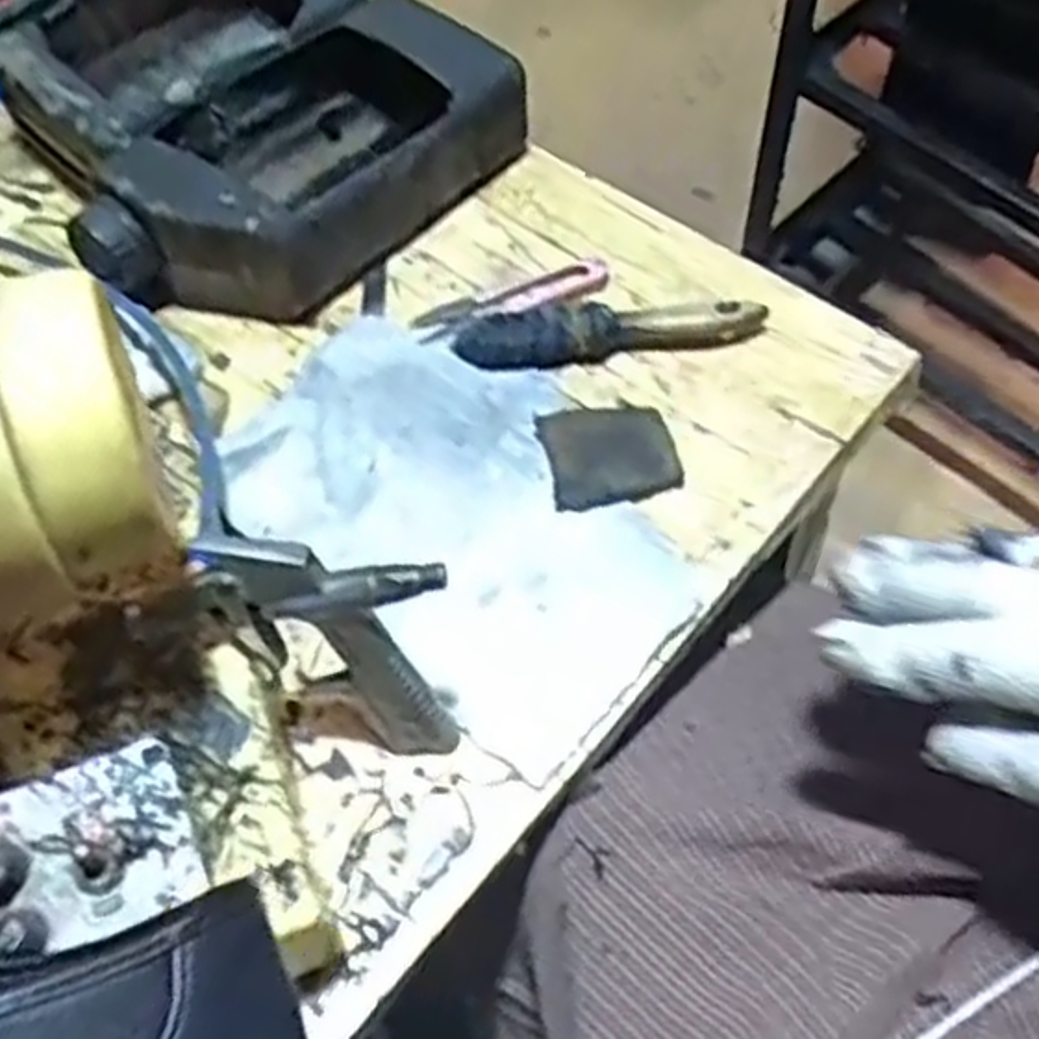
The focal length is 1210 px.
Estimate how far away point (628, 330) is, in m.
0.589
